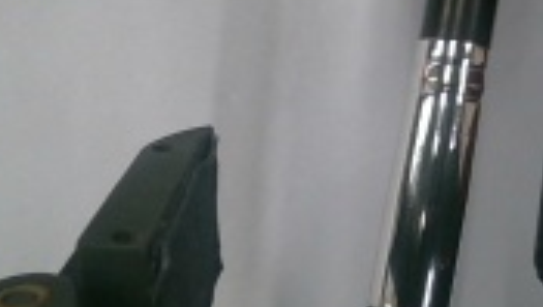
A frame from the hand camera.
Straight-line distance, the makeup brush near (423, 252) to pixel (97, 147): ninety-eight millimetres.
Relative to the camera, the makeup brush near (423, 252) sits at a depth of one hundred five millimetres.
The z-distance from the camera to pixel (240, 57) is one hundred seventy-seven millimetres.
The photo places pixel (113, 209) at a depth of eighty-three millimetres.
